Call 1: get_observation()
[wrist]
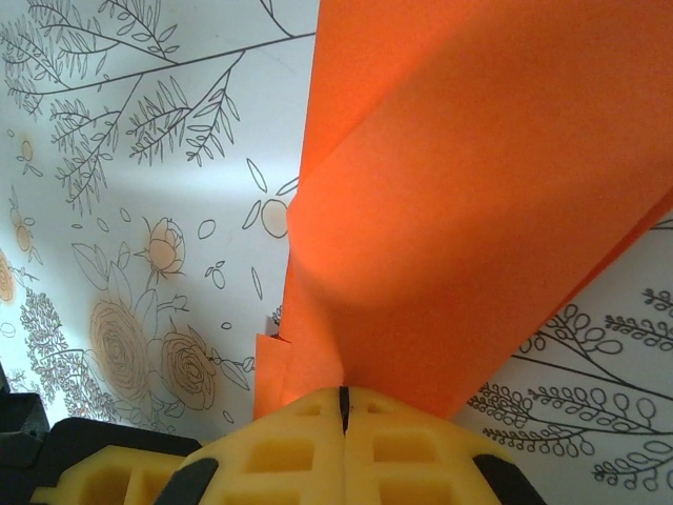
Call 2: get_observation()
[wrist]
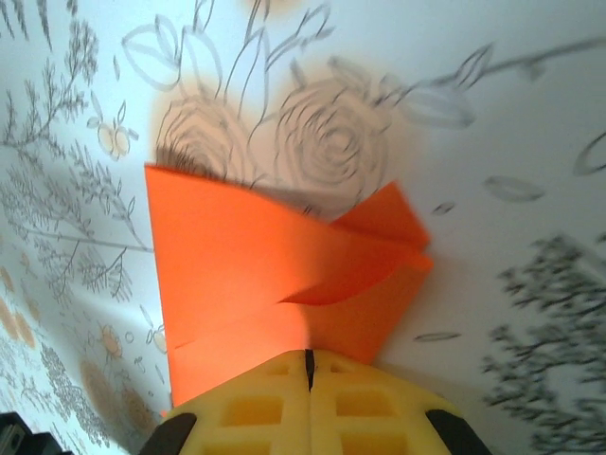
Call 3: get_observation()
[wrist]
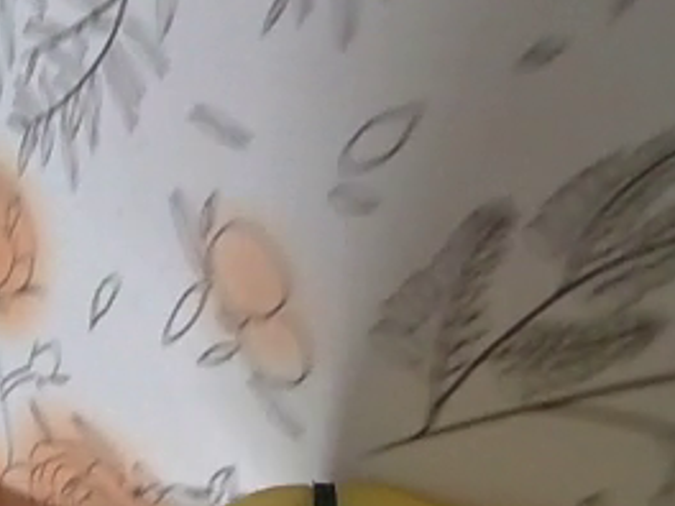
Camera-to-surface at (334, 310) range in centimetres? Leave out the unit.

9.0

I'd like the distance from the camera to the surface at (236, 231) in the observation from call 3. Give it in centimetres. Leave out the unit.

9.5

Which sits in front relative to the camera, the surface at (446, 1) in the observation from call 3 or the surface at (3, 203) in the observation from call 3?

surface at (446, 1) in the observation from call 3

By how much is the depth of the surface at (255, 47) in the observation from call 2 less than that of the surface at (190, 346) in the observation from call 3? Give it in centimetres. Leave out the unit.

2.7

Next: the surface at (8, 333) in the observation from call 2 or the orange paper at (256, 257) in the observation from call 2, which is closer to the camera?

orange paper at (256, 257) in the observation from call 2

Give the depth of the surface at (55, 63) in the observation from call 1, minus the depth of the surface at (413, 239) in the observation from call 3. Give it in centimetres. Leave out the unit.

5.7

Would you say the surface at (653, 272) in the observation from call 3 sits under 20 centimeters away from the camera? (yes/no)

yes

